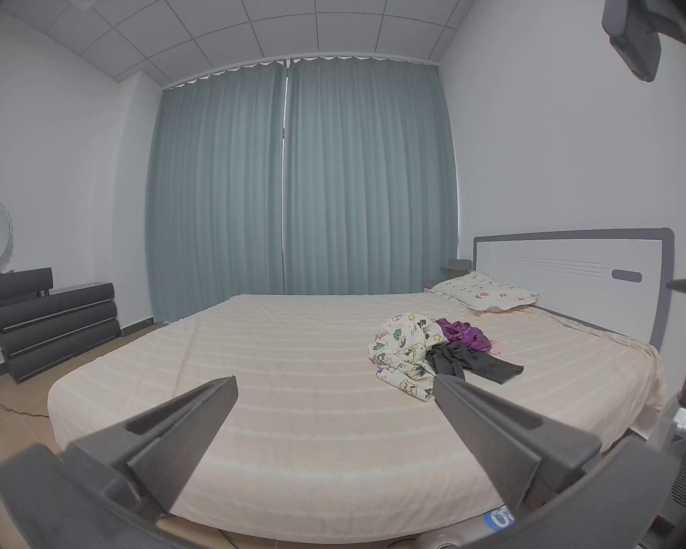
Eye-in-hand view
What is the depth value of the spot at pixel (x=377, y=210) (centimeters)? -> 191.1
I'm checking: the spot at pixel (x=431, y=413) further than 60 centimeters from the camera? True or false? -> False.
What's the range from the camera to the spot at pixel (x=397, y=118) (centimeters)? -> 180.7
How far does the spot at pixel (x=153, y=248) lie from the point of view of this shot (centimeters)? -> 184.0
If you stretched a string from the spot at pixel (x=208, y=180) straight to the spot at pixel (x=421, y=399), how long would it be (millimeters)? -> 2381
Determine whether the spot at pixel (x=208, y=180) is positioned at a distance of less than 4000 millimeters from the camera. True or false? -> True.
